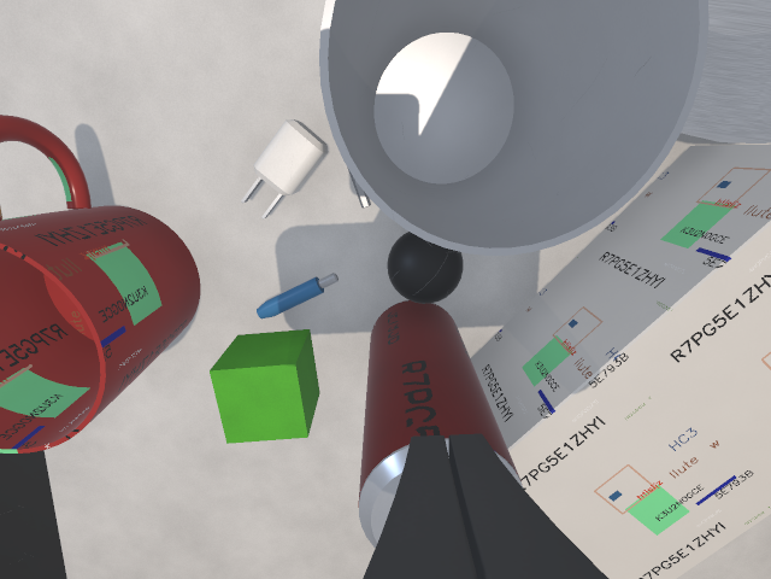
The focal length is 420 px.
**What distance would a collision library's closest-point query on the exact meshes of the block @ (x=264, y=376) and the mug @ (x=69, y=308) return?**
approx. 2.6 cm

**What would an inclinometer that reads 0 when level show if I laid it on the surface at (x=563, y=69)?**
approx. 85 degrees

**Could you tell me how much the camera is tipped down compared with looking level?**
approx. 72 degrees

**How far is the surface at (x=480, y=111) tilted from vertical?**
approx. 90 degrees

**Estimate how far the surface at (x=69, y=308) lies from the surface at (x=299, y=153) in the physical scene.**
approx. 16.5 cm

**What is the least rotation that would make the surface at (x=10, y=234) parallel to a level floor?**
approx. 90 degrees

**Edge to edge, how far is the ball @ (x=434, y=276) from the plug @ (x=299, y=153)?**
approx. 5.5 cm

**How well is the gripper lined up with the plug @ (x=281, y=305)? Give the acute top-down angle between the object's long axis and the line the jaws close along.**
approx. 23 degrees

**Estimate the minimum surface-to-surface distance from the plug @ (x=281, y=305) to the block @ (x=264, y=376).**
approx. 1.1 cm

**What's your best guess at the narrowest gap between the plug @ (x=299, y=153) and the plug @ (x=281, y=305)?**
approx. 4.2 cm

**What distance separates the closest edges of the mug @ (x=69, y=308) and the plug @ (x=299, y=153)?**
approx. 4.6 cm

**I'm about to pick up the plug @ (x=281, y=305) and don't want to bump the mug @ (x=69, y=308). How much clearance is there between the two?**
approx. 3.4 cm

